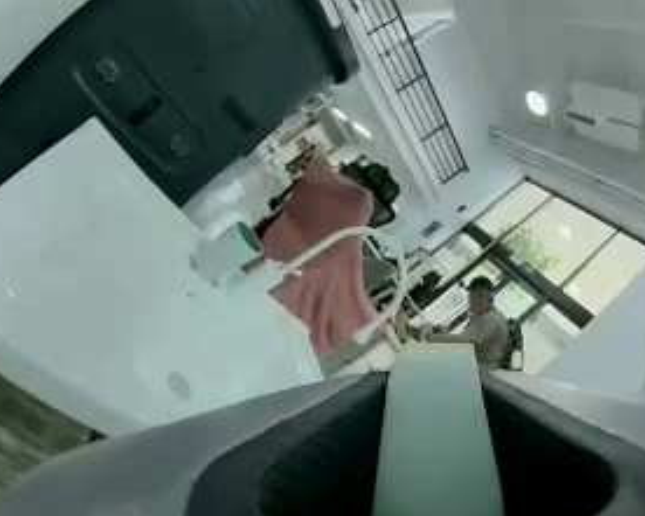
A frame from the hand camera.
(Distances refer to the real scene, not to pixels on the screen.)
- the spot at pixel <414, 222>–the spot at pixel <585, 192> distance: 11.6 ft.
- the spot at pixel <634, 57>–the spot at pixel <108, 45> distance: 17.5 ft.
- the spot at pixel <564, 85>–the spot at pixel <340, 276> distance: 18.8 ft.
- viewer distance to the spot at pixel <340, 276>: 4.3 ft.
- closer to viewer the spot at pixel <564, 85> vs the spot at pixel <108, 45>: The spot at pixel <108, 45>.
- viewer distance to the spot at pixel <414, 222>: 23.9 ft.
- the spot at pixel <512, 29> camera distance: 15.2 ft.
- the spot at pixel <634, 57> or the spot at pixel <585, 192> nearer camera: The spot at pixel <634, 57>.
